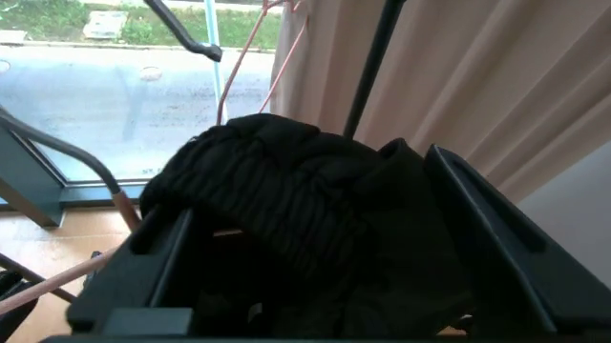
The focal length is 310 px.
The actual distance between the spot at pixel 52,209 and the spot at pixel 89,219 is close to 0.14 m.
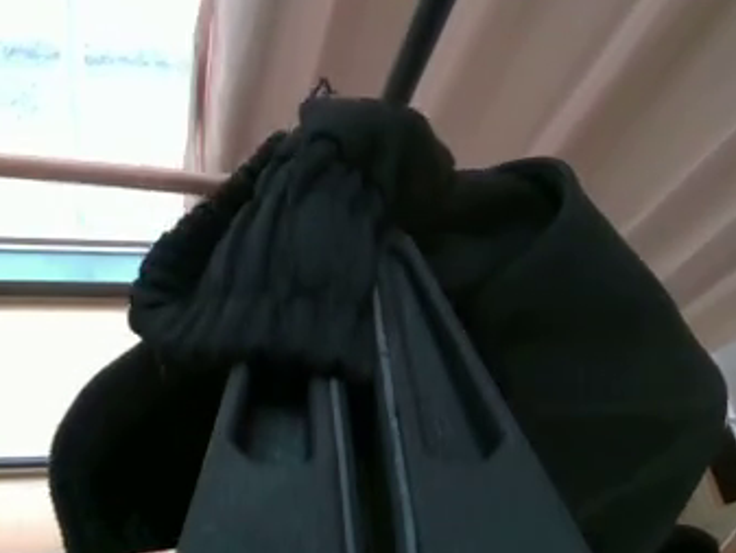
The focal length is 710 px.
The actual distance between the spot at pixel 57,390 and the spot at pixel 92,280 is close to 0.25 m.
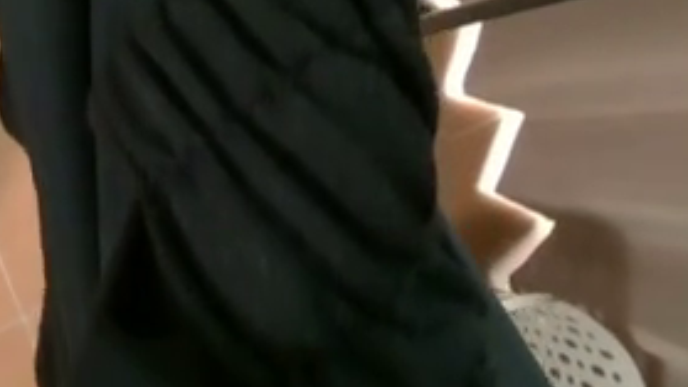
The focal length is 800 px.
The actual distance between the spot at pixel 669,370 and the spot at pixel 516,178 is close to 0.36 m.
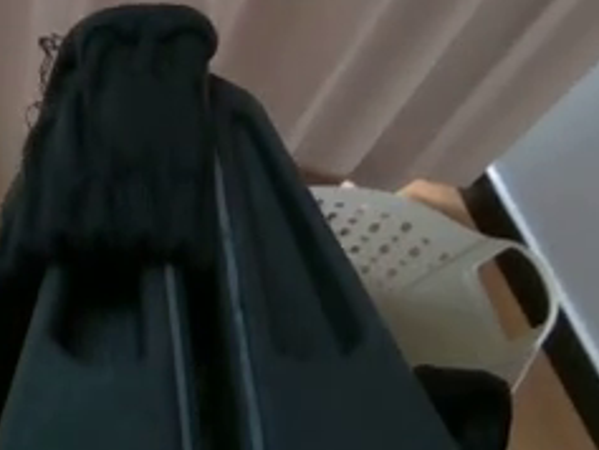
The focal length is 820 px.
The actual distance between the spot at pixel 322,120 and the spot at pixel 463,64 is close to 0.21 m.
